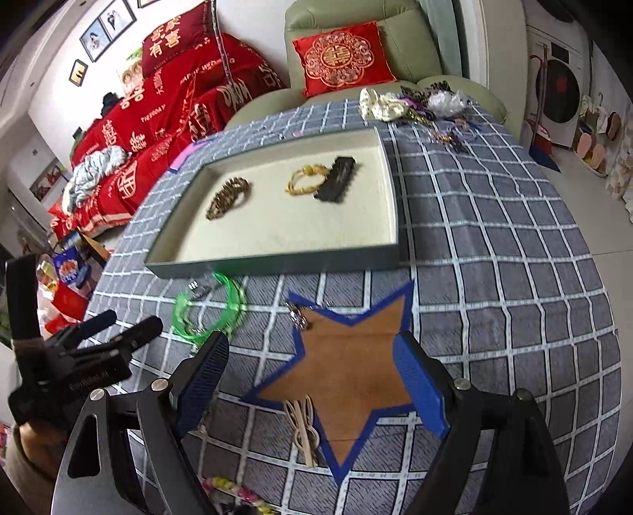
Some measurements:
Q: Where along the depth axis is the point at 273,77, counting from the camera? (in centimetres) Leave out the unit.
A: 120.3
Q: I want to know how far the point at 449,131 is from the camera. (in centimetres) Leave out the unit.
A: 28.7
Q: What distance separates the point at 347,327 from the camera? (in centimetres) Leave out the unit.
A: 18.3
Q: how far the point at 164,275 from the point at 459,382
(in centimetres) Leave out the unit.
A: 31.2
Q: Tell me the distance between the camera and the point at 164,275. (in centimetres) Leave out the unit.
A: 26.8
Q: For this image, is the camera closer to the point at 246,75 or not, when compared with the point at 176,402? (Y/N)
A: N.
